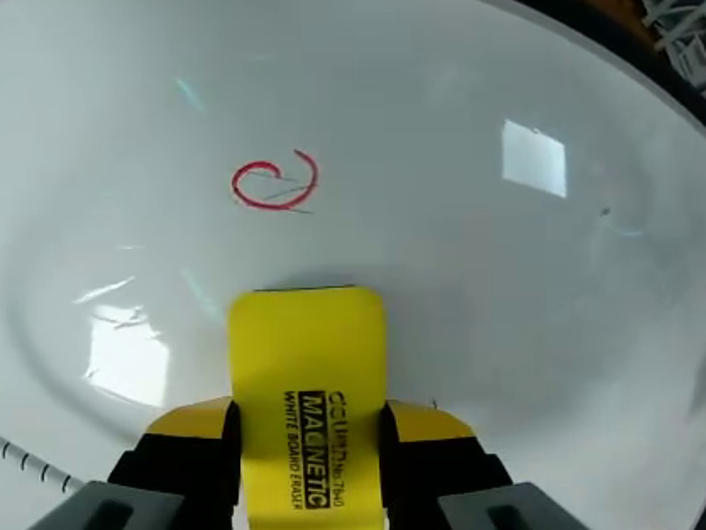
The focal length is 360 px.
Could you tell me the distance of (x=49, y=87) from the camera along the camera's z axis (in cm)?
12.4

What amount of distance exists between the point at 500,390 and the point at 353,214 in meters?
0.099

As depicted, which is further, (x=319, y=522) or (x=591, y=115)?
(x=591, y=115)

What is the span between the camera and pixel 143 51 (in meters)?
0.132

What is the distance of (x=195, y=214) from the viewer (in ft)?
0.428

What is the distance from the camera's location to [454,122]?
147 millimetres

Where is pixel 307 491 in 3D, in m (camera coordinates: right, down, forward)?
(-0.013, 0.078, 0.104)

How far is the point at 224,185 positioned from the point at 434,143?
90 millimetres

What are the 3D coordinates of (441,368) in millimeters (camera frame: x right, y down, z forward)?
(36, 42, 138)

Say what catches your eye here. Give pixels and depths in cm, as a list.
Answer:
- eraser (305, 344): 11.2 cm

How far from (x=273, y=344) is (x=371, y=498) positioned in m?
0.066

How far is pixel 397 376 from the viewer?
13.6 cm

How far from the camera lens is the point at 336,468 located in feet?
0.349

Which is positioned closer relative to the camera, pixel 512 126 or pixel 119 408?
pixel 119 408

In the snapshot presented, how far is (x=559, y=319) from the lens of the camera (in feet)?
0.482

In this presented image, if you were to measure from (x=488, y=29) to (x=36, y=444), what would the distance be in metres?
0.328

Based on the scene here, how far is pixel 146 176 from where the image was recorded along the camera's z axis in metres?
0.129

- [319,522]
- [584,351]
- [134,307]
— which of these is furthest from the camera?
[584,351]
